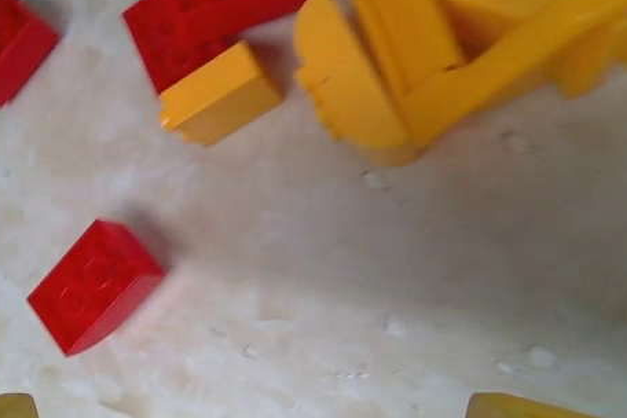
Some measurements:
To push the yellow lego near column 226, row 94 away from the red lego near column 106, row 275, should I put my hand on the left or right side of the yellow lego near column 226, row 94, as seen from the camera?
=> Left
In a pixel editor, which arrow, left or right, would you hold to drag a marker placed on the yellow lego near column 226, row 94 over to the red lego near column 106, row 275?
=> Left
